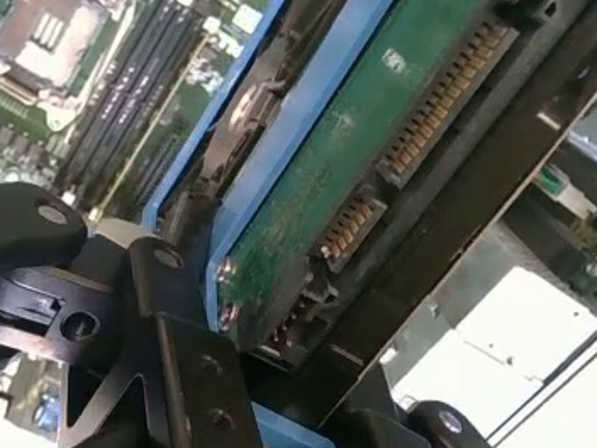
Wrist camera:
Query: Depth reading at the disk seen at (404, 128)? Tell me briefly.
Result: The camera is 10.2cm from the disk seen at (404, 128).
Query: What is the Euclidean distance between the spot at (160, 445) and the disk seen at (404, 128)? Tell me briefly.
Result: That's roughly 5.7cm.
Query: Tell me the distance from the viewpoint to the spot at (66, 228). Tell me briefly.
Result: I'd estimate 10.6cm.
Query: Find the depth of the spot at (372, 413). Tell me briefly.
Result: Maybe 11.0cm.
